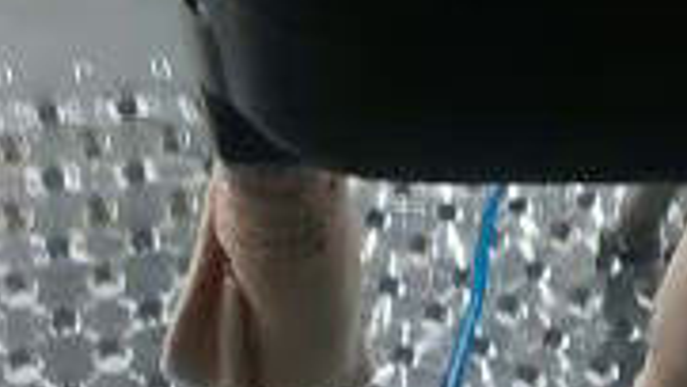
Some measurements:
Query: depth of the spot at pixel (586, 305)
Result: 11.8 inches.
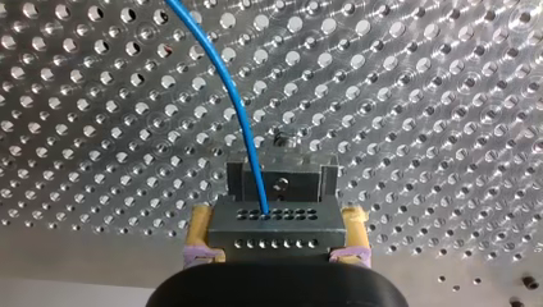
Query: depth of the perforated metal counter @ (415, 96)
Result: 9.7 inches.
